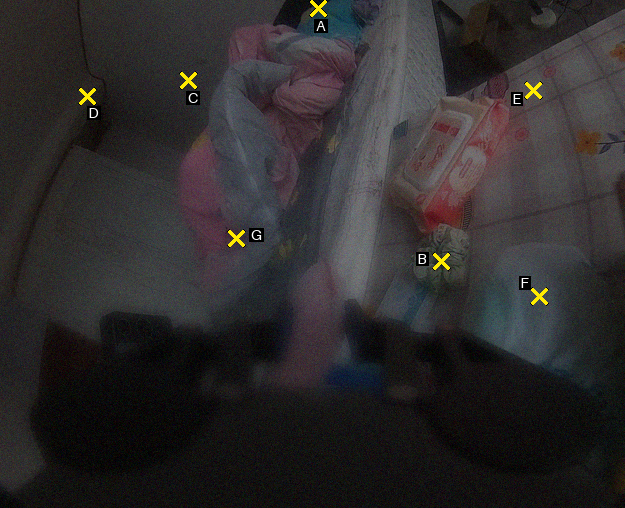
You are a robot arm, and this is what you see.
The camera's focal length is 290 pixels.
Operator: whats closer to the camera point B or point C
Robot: Weighing point B against point C for camera distance, the nearer is point B.
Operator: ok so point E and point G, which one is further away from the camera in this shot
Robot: Measured from the camera, the farther of point E and point G is point G.
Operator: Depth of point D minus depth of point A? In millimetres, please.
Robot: Point D is more remote from the camera than point A by 1136 mm.
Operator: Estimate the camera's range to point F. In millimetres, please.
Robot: In this image, the depth of point F is roughly 140 mm.
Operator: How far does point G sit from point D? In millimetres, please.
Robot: Taking depth into account, point D and point G are 2863 mm apart.
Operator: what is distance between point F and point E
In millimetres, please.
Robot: distance from point F to point E is roughly 296 mm
